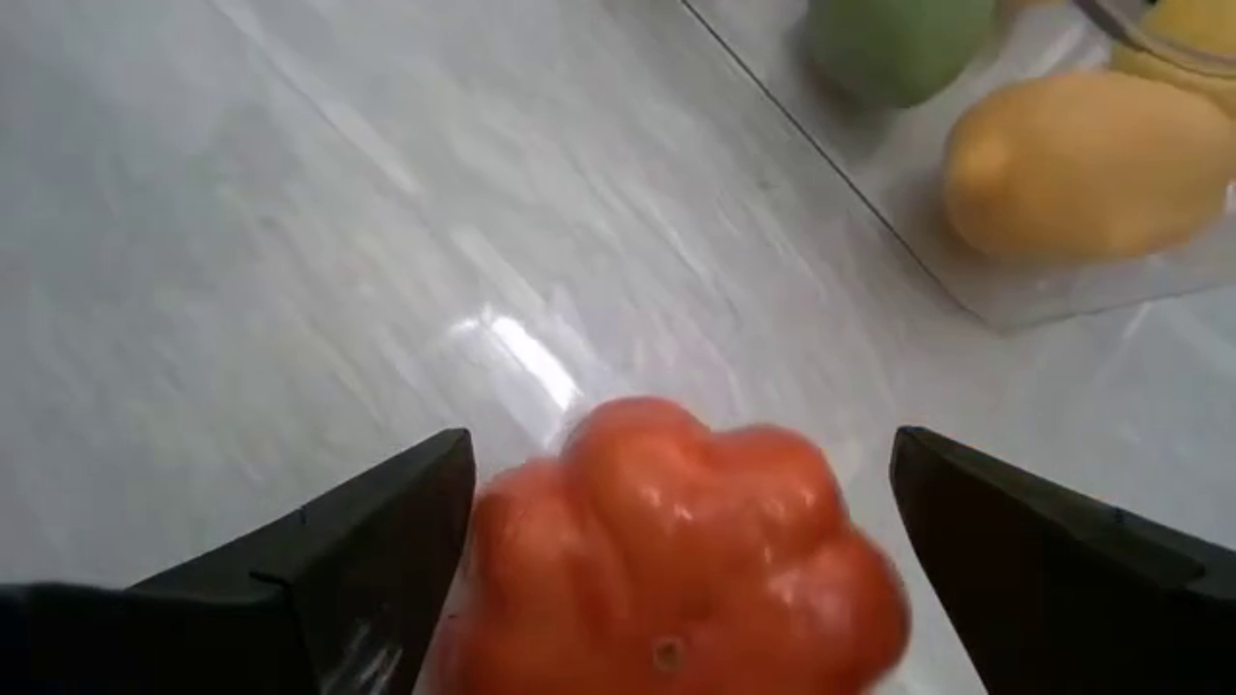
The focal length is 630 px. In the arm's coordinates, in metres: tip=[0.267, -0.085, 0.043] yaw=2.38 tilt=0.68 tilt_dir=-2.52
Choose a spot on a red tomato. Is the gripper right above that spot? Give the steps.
Red tomato: at (680, 576)
Going straight down, the gripper lands at: (685, 459)
Gap right in the picture ≈ -0.004 m
Gap up in the picture ≈ -0.019 m
Picture right, in the arm's axes = (cos(yaw), sin(yaw)) = (cos(2.38), sin(2.38)) = (-0.724, 0.690)
Picture up, in the arm's axes = (-sin(yaw), cos(yaw)) = (-0.690, -0.724)
Move = gap right * picture right + gap up * picture up = -0.004 * (-0.724, 0.690) + (-0.019) * (-0.690, -0.724) = (0.016, 0.011) m
Target = tip + move = (0.267, -0.085) + (0.016, 0.011) = (0.283, -0.074) m
Distance to move = sqrt(0.016^2 + 0.011^2) = 0.019 m
Lined up (within 0.02 m)? 0.019 < 0.02, so yes
